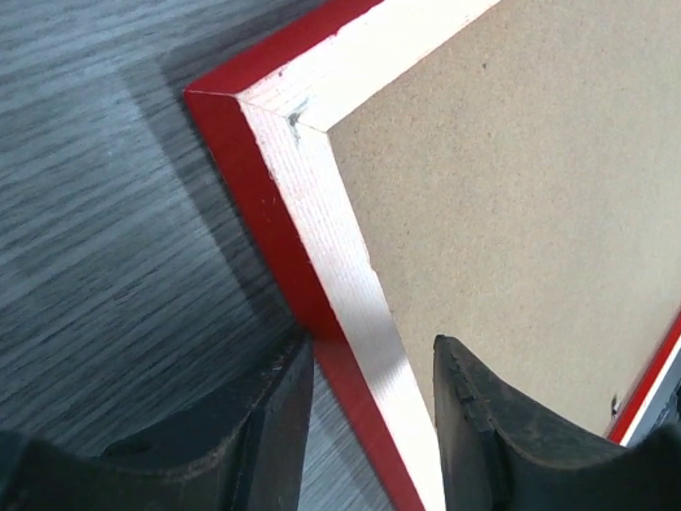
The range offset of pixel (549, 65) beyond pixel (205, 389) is six centimetres.
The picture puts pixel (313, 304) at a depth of fourteen centimetres.
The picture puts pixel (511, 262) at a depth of twenty-one centimetres.
